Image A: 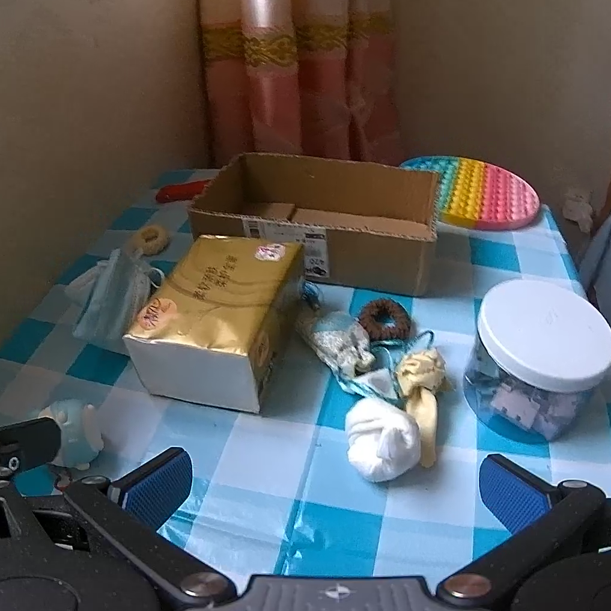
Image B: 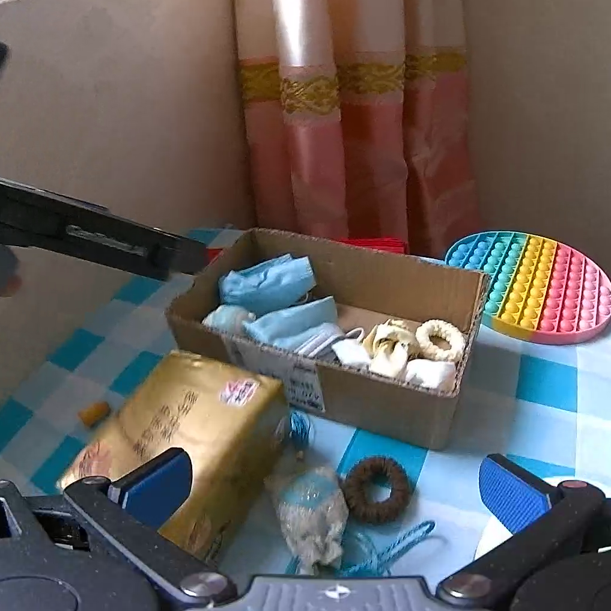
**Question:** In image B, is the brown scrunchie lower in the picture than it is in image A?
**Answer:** Yes.

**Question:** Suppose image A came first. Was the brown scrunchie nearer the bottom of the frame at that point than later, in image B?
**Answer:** No.

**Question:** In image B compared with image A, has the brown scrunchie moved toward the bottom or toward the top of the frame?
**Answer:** Toward the bottom.

